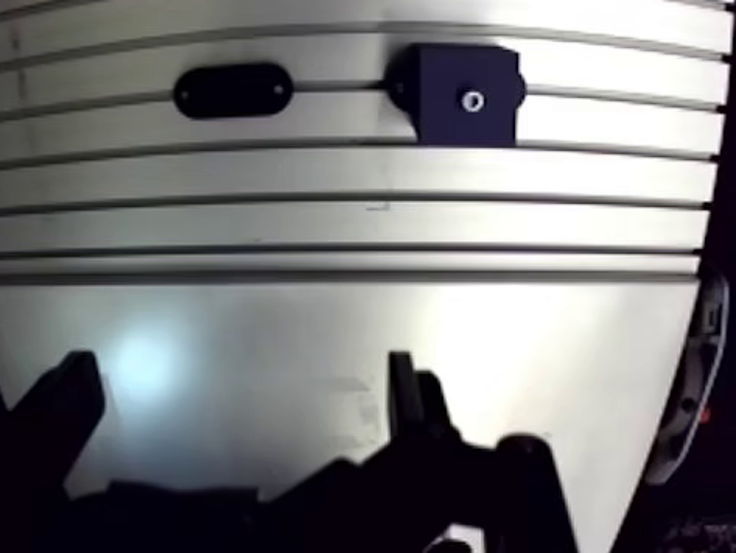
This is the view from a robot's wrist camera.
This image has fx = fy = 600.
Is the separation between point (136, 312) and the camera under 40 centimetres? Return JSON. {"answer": false}
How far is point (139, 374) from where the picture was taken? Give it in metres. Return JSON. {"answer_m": 0.60}
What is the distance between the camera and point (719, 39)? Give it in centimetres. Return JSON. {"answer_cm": 46}
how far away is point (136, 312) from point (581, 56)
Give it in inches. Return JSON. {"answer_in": 19}
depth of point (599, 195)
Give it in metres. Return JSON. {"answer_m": 0.53}
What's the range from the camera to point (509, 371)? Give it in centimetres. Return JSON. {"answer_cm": 60}
